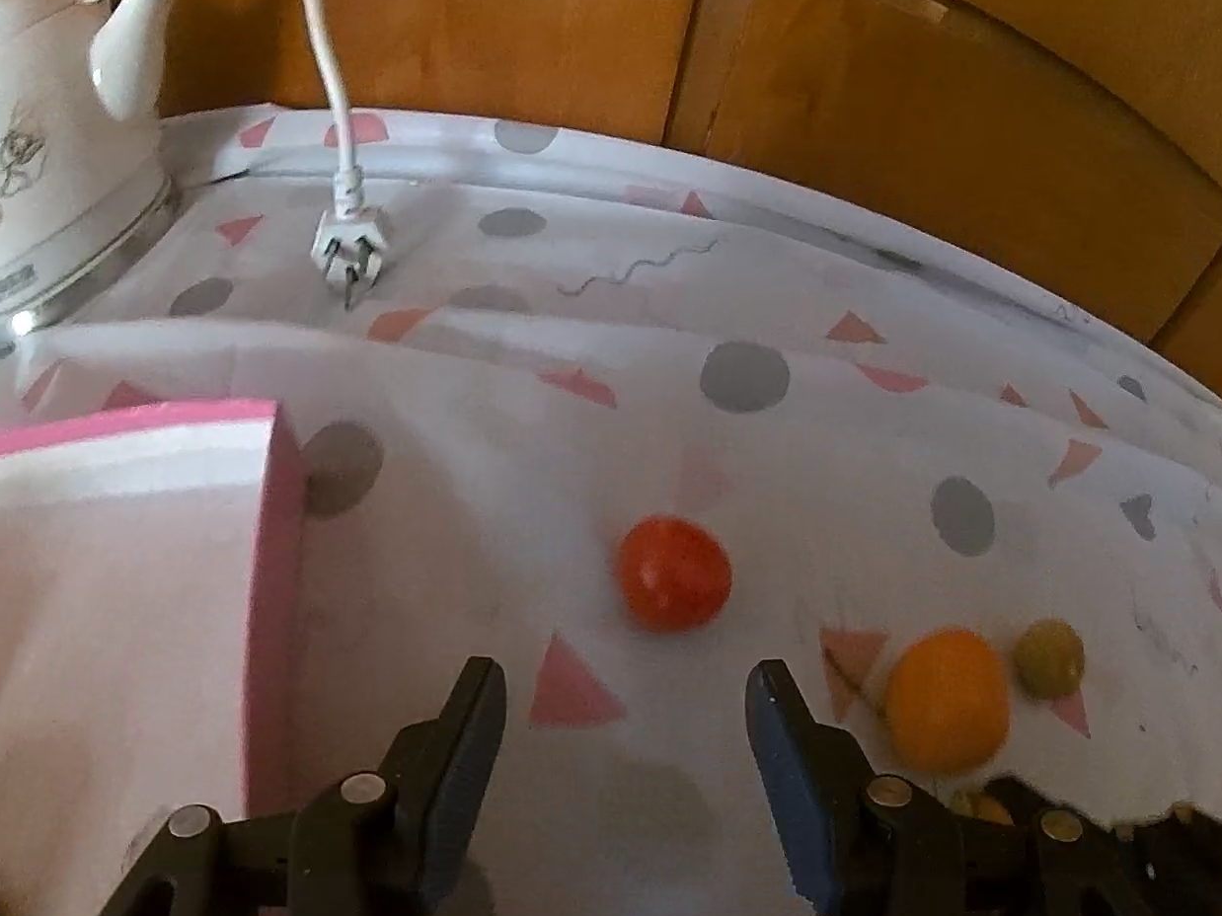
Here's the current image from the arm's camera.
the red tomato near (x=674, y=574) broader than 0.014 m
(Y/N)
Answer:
Y
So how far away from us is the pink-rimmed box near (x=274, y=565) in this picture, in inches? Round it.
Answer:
roughly 5 in
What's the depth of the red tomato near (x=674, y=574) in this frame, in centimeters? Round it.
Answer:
roughly 14 cm
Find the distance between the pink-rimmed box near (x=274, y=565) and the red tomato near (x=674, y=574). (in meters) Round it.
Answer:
roughly 0.09 m
